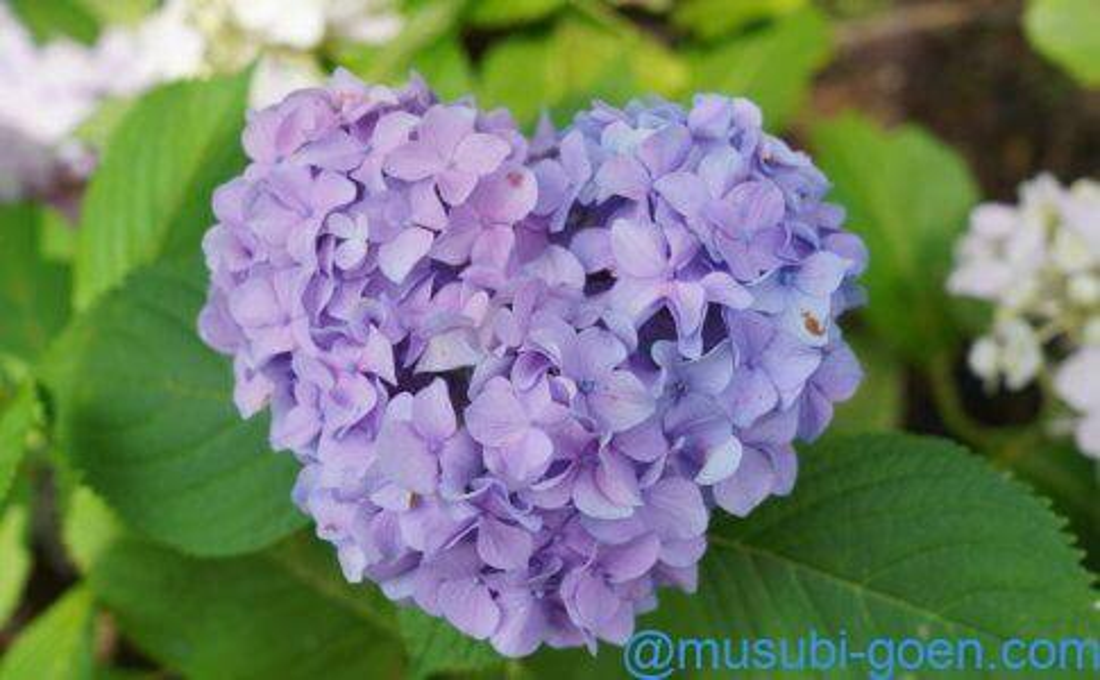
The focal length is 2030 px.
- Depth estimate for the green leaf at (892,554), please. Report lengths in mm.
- 467 millimeters
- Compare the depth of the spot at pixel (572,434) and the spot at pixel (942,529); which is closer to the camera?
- The spot at pixel (572,434)
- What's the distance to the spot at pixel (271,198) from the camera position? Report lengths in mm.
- 426 millimeters
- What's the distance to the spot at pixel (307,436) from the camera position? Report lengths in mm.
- 419 millimeters
